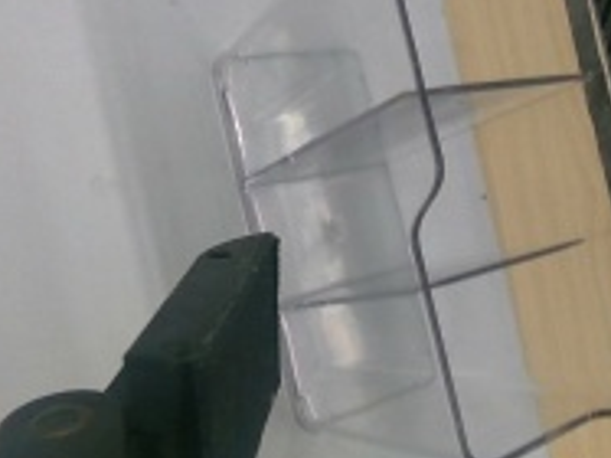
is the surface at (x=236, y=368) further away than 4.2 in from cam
No

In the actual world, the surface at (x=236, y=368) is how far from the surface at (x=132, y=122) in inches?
About 6.1 in

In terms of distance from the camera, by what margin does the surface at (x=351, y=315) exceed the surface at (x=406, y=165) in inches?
About 1.4 in

